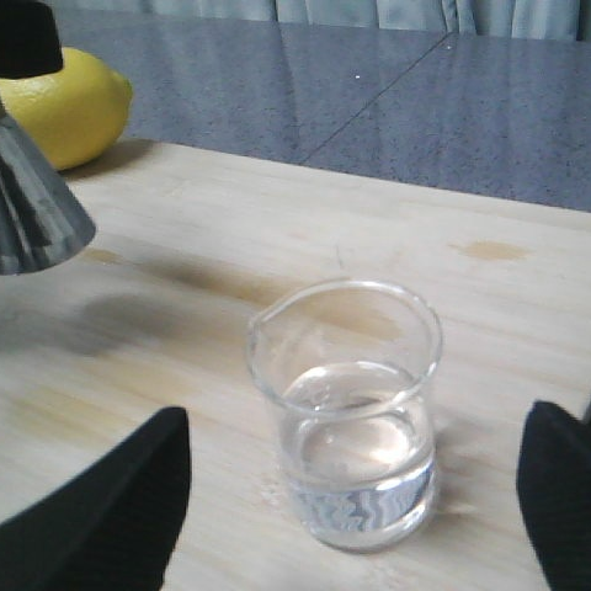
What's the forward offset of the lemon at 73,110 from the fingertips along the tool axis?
10.1 inches

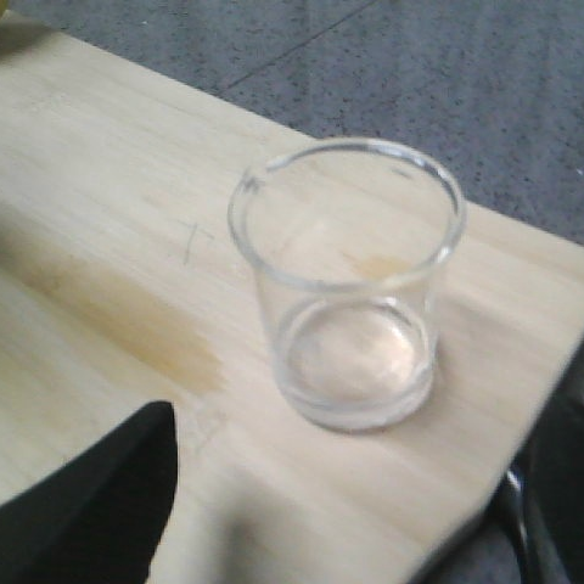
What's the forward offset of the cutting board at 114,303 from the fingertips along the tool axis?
2.8 inches

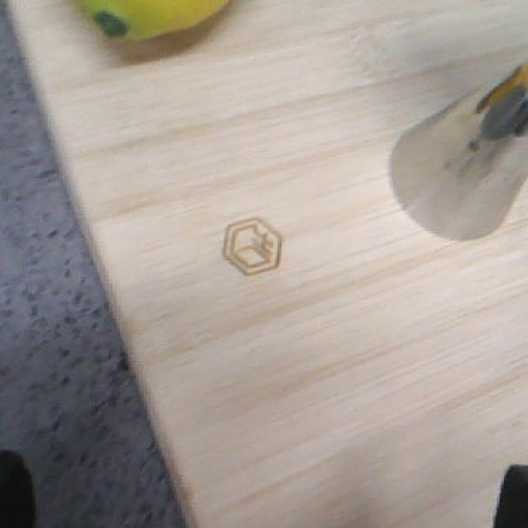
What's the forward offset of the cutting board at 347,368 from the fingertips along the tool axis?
2.9 inches

